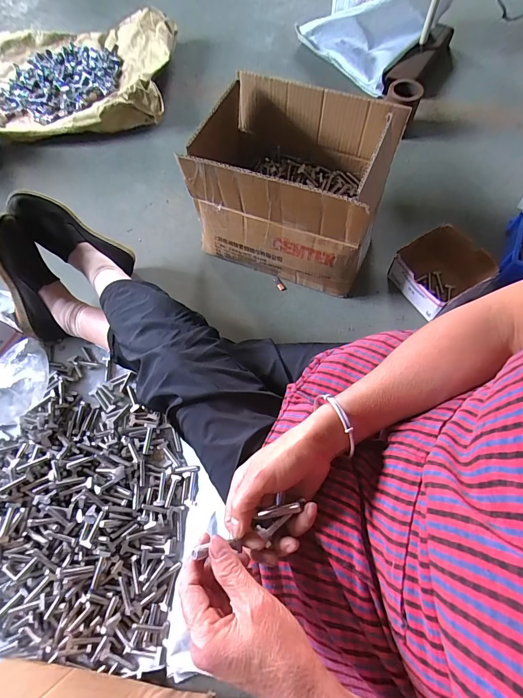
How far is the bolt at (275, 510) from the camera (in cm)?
31.9
